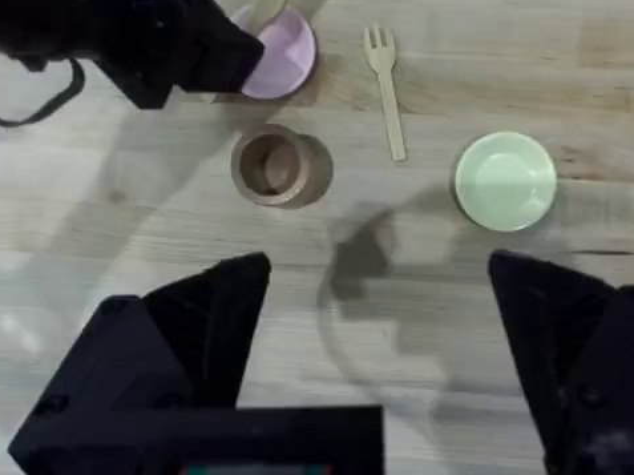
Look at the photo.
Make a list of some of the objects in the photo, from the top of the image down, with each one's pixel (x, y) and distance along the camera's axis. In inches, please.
wooden fork: [379, 43], 15.7 in
purple plate: [289, 59], 15.7 in
brown cup: [271, 165], 15.3 in
light green bowl: [505, 181], 15.5 in

